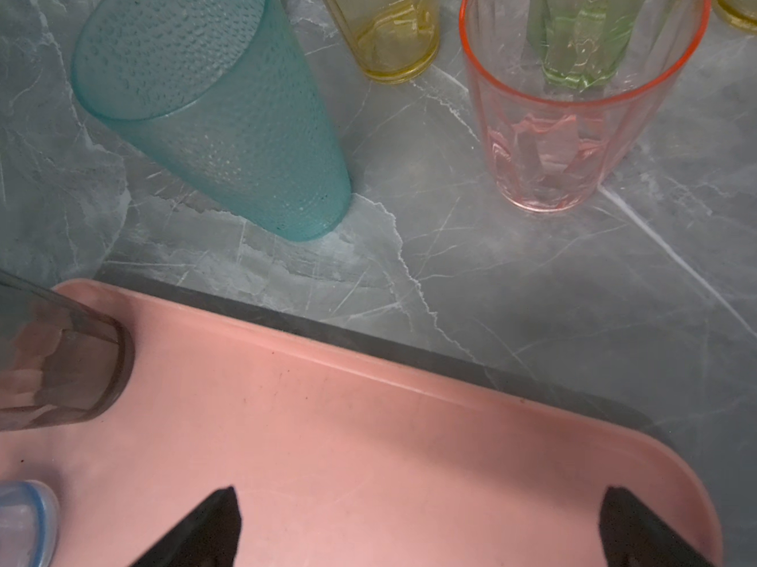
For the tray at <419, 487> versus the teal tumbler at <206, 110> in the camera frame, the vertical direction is down.
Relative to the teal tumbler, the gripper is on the right.
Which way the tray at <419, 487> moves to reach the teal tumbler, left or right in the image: left.
